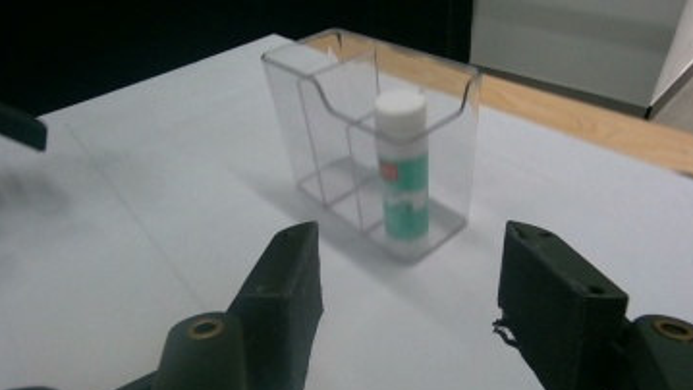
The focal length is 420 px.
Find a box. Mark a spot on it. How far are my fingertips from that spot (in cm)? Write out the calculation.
Where the fingertips would meet: pixel (407, 255), depth: about 11.2 cm
Box: pixel (323, 124), depth: about 24.6 cm
Ahead = object depth - fingertip depth = 24.6 - 11.2 = 13.4 cm
Right of the fingertips: about -3.8 cm
Down from the fingertips: about -6.9 cm
Total distance = sqrt(ahead^2 + right^2 + down^2) = sqrt(13.4^2 + (-3.8)^2 + (-6.9)^2) = 15.5 cm
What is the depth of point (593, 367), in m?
0.073
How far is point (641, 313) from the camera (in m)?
0.217
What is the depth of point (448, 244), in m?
0.267
